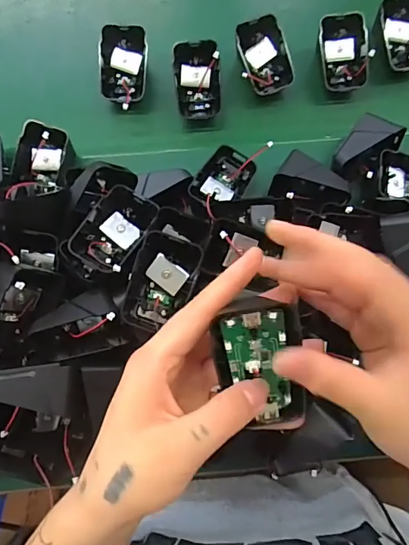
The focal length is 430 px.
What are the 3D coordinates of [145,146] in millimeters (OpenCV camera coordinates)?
(-59, -127, 433)

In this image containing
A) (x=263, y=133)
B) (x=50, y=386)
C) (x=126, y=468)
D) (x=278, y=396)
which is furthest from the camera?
(x=263, y=133)

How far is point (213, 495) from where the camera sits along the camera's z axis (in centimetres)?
37.6

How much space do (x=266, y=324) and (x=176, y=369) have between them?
0.171ft

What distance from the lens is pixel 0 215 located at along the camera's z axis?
0.31m

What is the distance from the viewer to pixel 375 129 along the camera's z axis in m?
0.38

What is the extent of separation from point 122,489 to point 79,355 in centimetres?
14.7

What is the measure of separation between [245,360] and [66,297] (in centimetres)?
16.9

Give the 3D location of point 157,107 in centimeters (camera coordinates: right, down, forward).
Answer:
(-4.9, -17.0, 44.3)

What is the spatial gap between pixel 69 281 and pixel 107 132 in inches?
7.25

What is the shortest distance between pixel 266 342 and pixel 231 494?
225mm

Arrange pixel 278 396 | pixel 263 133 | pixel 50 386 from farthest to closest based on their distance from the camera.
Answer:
pixel 263 133 > pixel 50 386 > pixel 278 396

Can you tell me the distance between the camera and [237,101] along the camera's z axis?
0.44 metres

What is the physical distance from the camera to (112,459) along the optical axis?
8.30 inches

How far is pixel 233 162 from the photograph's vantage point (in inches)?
15.85

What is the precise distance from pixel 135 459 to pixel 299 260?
0.421 feet

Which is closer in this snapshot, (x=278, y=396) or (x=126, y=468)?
(x=126, y=468)

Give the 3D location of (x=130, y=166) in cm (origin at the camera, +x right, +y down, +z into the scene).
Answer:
(-7.4, -10.7, 43.2)

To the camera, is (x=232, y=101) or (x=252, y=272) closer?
(x=252, y=272)

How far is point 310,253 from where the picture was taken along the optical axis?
0.22 m

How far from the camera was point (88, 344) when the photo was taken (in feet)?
1.10

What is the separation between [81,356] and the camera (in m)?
0.33

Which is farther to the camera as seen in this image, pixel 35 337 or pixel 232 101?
pixel 232 101
